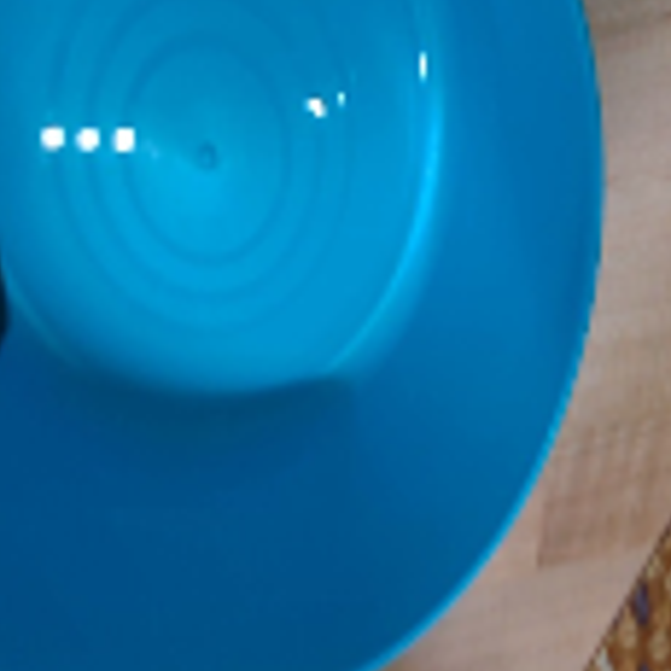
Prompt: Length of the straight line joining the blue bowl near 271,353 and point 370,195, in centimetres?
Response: 3.5 cm

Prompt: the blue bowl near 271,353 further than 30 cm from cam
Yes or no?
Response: No

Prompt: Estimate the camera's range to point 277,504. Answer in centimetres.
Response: 15.3 cm

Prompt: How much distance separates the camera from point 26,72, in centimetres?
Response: 13.2 cm

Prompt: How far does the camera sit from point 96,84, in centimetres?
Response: 13.4 cm

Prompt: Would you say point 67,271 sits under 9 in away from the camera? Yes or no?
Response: Yes

